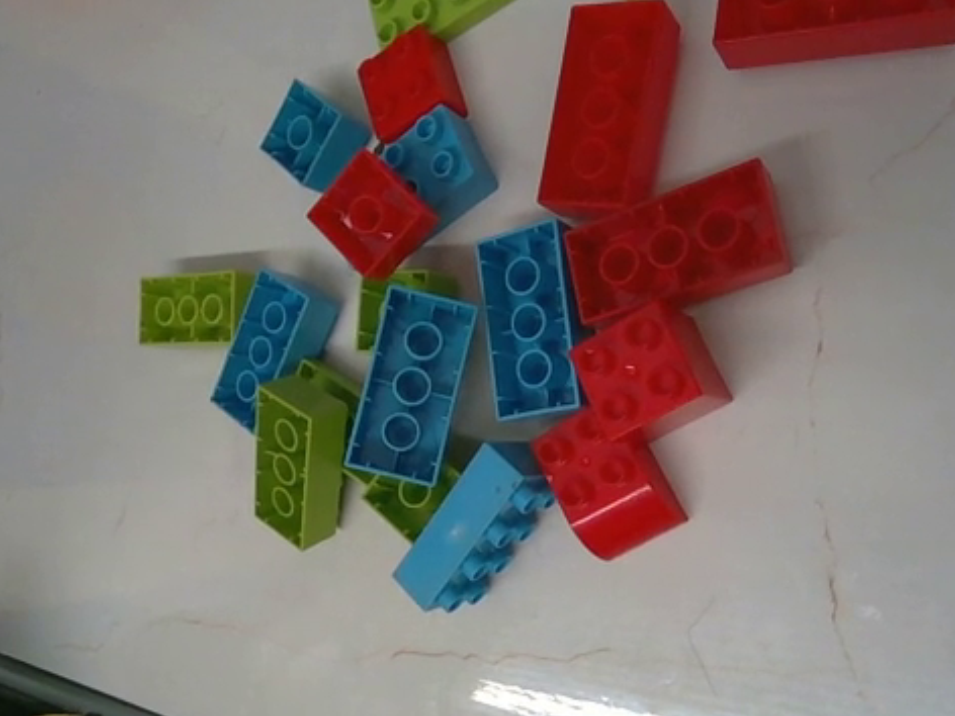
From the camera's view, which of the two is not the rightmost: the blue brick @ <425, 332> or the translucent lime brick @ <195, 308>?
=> the translucent lime brick
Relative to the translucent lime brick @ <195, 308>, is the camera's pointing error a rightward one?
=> yes
